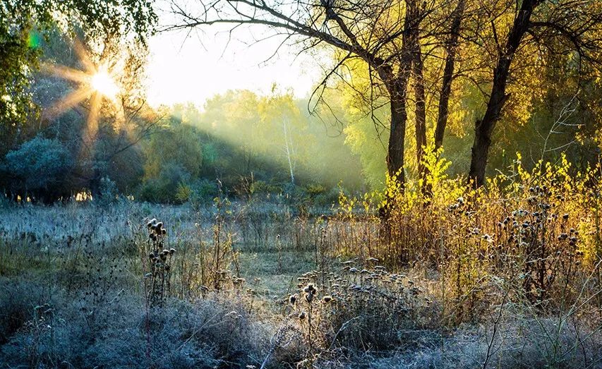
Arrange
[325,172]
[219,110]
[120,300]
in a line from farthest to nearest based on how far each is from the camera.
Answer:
[219,110]
[325,172]
[120,300]

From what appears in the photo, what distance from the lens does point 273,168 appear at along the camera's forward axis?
1418 inches

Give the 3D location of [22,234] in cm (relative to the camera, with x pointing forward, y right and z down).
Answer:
(767, -410, 74)

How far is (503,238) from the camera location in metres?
5.83

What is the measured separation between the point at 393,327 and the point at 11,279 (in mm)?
4622

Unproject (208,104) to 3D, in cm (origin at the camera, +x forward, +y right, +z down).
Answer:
(4874, -868, -755)

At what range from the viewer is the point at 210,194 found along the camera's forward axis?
84.9 ft

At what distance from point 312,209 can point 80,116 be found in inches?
453

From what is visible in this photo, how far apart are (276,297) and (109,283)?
5.56 ft

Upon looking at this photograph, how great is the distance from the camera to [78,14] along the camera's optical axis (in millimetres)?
7576

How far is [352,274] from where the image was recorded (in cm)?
613

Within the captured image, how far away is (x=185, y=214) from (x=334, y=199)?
14042mm

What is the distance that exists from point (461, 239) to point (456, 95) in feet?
31.8

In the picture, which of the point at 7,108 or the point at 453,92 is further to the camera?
the point at 453,92

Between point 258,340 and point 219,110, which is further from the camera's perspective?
point 219,110

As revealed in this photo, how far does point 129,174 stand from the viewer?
24.1 m

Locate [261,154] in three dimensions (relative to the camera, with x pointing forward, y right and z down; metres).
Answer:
(35.52, -2.70, -2.03)

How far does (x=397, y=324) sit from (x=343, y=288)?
0.76 m

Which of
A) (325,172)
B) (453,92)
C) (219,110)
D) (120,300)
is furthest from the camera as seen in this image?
(219,110)

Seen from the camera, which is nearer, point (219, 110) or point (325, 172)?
point (325, 172)

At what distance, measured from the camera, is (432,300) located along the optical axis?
4.46m

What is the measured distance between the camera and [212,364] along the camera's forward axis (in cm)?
357

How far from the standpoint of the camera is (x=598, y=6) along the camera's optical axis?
9.67 metres
